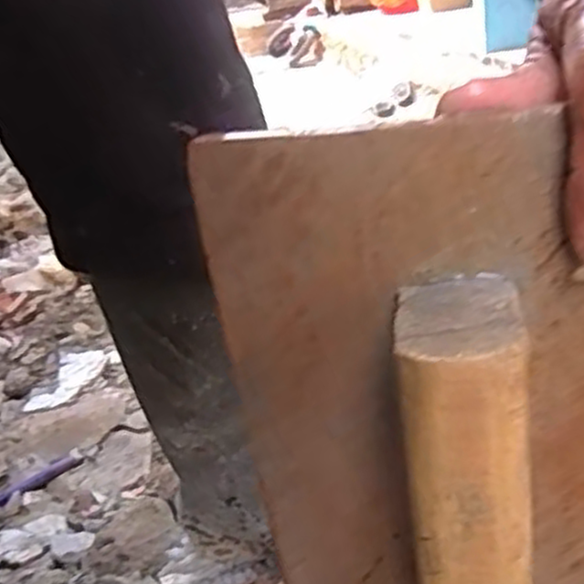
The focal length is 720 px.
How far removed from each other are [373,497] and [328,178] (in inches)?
4.41

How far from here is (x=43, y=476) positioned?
3.250ft

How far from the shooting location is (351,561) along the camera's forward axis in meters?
0.260

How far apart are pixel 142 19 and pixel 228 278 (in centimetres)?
29.2

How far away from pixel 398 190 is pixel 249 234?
0.046 meters

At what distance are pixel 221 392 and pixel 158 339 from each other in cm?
7.2

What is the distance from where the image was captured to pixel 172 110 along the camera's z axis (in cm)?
48.2

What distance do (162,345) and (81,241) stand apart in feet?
0.335

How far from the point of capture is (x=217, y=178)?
21.9 cm

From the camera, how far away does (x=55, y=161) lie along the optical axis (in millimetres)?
520

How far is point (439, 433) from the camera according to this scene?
7.04 inches

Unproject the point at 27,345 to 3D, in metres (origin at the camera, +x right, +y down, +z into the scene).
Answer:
(-0.443, 0.101, 1.316)

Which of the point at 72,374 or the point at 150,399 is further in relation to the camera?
the point at 72,374

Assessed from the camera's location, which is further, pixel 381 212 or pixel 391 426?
pixel 391 426

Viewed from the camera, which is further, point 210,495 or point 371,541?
point 210,495

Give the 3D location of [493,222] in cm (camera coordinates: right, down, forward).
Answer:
(6.0, -2.0, 21.2)

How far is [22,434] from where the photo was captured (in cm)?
107.3

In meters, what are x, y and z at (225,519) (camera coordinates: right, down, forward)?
(-0.065, 0.231, 0.718)

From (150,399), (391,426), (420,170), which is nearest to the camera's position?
(420,170)

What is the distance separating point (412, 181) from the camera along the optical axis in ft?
0.695

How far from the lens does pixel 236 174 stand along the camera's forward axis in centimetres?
21.9

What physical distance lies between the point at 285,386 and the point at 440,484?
7.0cm

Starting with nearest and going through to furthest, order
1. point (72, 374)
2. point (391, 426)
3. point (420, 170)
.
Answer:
point (420, 170), point (391, 426), point (72, 374)
